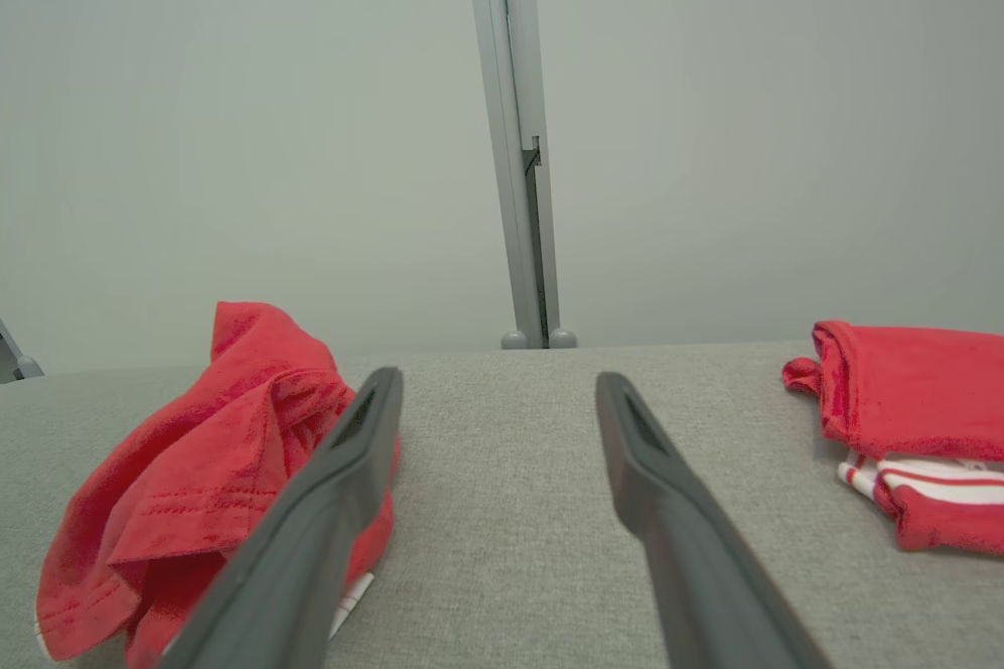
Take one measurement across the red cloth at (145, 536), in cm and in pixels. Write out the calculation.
True span: about 15.9 cm
Opposite edges: (55, 658), (301, 330)
Apparent span = sqrt((301 - 55)^2 + (658 - 330)^2) = 410 px
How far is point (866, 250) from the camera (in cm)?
57.0
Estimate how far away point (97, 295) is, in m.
0.819
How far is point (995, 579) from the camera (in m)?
0.183
